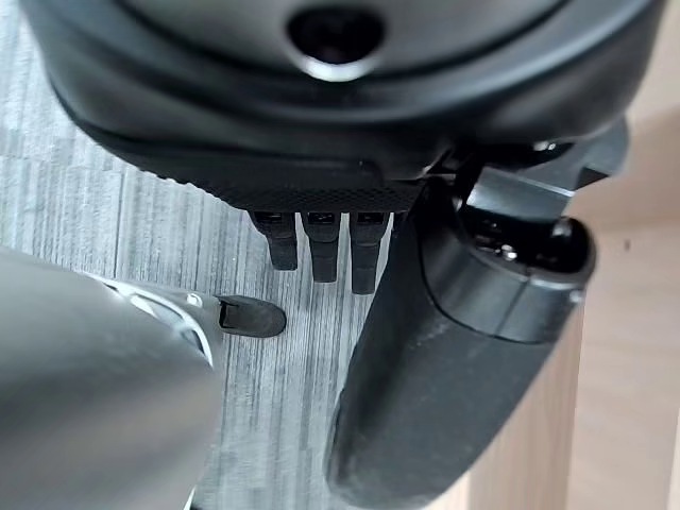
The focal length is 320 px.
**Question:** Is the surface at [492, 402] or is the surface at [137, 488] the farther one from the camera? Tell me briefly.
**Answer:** The farther one is the surface at [137, 488].

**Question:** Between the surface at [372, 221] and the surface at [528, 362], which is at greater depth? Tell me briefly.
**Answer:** The surface at [372, 221] is further away.

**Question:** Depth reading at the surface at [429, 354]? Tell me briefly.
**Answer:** Somewhere near 2.4 inches.

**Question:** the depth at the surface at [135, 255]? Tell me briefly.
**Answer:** Roughly 20.2 inches.

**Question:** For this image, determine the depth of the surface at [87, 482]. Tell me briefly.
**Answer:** Maybe 4.8 inches.

